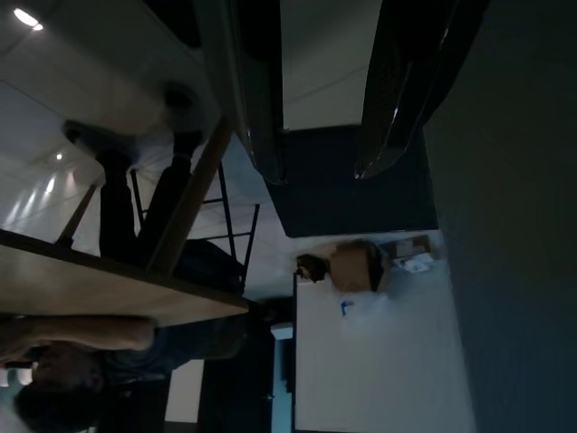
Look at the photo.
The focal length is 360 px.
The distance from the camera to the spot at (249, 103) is 7.2 cm.
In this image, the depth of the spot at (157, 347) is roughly 98.0 cm.
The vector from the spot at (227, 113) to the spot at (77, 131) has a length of 143.8 cm.
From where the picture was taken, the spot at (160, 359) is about 101.0 cm away.
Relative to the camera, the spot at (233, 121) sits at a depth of 8.0 cm.
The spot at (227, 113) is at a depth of 7.8 cm.
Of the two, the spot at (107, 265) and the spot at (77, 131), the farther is the spot at (77, 131).
